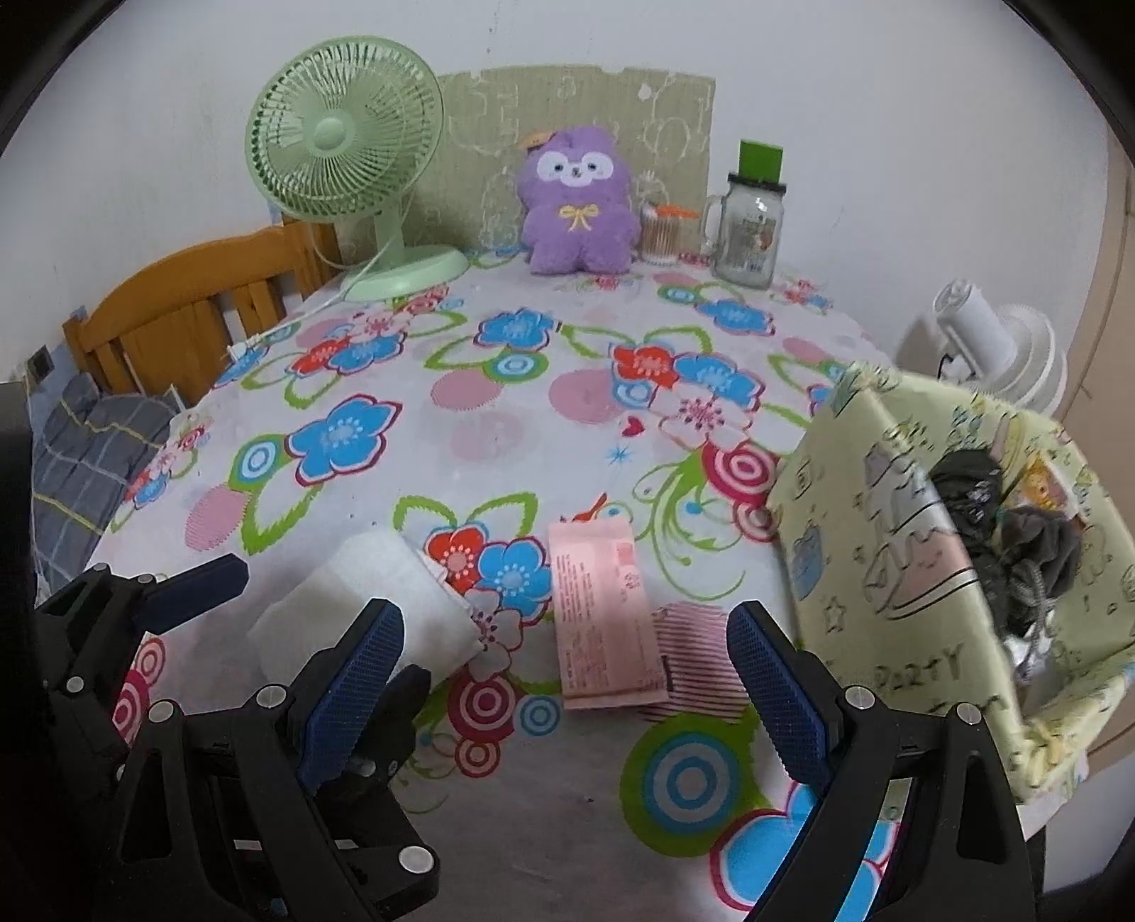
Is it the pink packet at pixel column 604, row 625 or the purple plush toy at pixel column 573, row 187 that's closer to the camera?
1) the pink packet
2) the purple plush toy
1
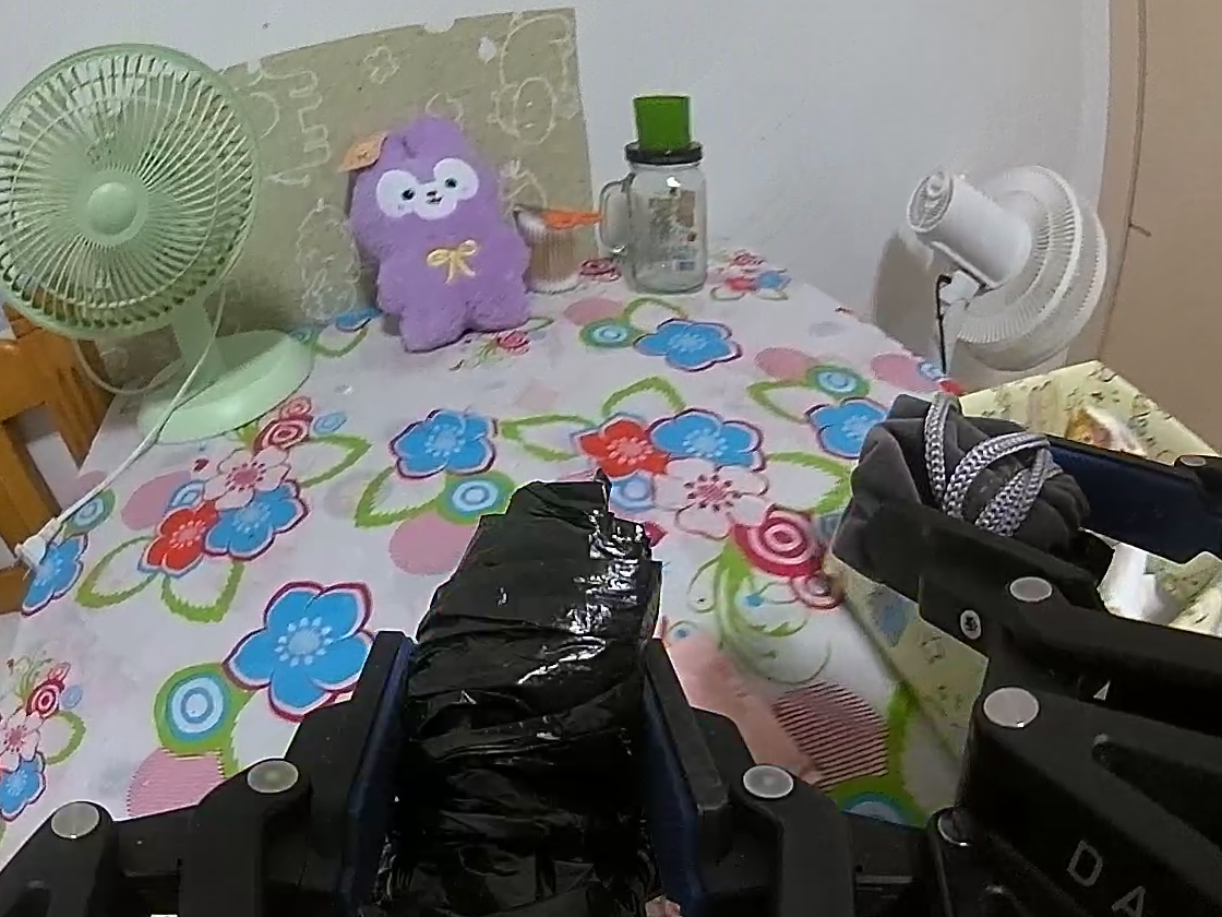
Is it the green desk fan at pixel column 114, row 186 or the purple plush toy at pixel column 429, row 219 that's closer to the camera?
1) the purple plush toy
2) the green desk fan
2
